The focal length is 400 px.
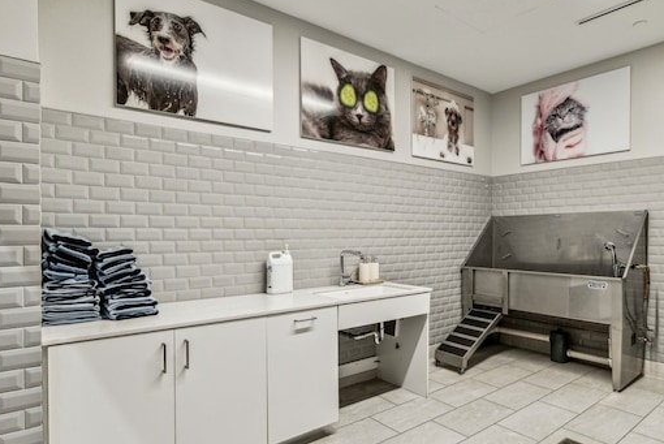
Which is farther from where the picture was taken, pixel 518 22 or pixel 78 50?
pixel 518 22

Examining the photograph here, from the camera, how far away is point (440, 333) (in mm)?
4420

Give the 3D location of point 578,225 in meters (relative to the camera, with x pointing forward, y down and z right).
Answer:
(4.29, 0.05, 2.70)

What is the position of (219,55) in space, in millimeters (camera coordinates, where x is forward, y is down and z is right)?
(2952, -1189, -807)

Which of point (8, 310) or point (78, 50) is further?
point (78, 50)

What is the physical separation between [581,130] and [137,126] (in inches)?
170

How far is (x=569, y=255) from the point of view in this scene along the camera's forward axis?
431 centimetres

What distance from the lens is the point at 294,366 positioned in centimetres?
249

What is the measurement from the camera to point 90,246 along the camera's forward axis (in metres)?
2.22

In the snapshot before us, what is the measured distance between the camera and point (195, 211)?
2796 millimetres

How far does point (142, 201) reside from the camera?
2595mm

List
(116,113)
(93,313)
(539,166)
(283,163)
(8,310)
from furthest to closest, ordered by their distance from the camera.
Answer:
(539,166), (283,163), (116,113), (93,313), (8,310)

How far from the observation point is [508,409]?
3.06 meters

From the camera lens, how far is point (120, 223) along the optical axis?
98.9 inches

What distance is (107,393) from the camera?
187cm

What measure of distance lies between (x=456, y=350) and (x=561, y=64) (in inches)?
128

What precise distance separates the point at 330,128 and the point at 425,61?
1458mm

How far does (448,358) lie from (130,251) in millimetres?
3185

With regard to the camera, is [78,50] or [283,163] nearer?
[78,50]

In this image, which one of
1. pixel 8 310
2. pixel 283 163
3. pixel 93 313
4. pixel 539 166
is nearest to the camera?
pixel 8 310

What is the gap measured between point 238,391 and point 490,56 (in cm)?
390

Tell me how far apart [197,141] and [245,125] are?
0.39 m

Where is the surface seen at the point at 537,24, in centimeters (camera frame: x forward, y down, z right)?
(349, -170, 177)
